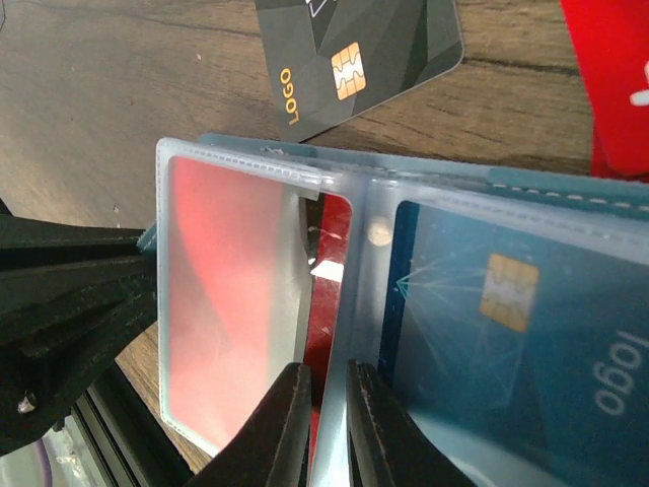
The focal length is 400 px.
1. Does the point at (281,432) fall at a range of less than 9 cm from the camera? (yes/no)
yes
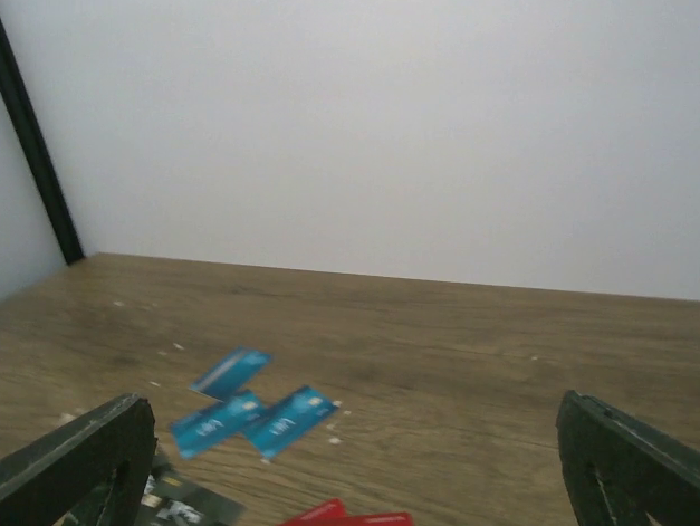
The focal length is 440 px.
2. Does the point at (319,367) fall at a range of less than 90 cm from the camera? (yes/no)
yes
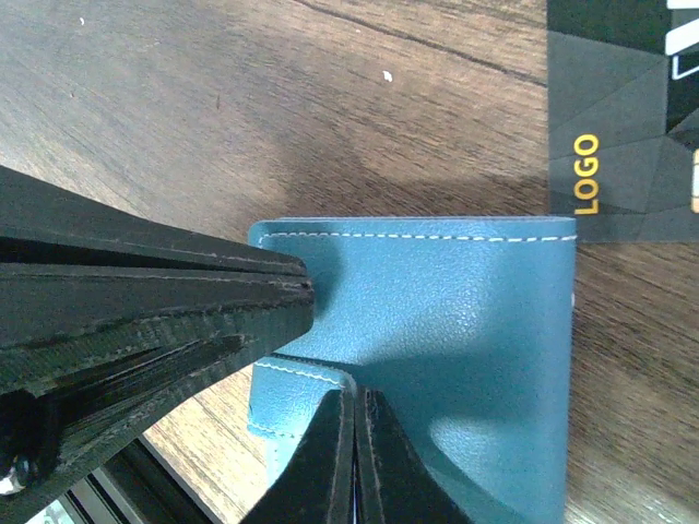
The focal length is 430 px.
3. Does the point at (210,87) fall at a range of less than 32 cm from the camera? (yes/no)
yes
